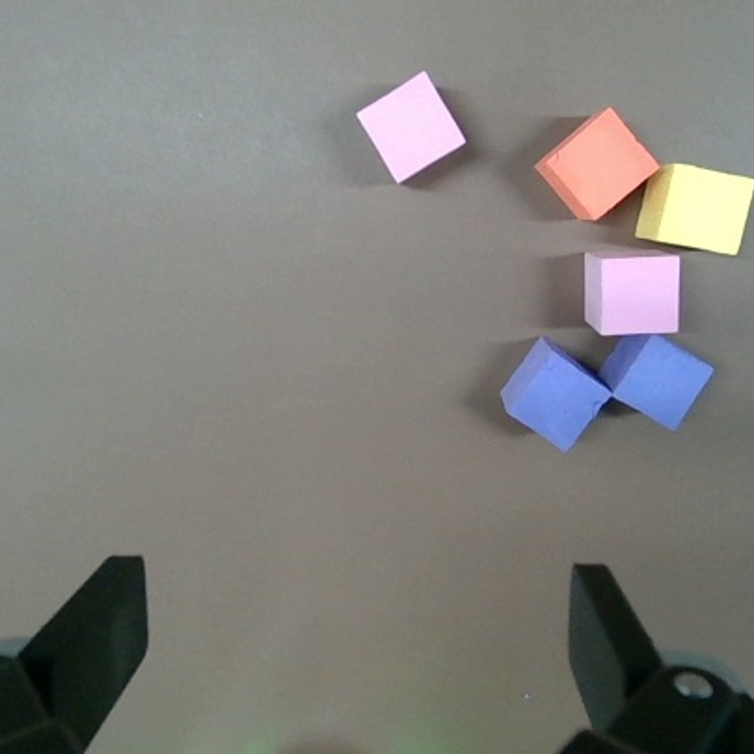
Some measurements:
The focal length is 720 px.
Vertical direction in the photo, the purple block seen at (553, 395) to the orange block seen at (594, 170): up.
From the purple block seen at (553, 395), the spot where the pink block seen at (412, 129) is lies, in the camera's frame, 113mm left, 202mm up and 37mm back.
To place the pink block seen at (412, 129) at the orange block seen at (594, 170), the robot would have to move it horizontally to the right in the image.
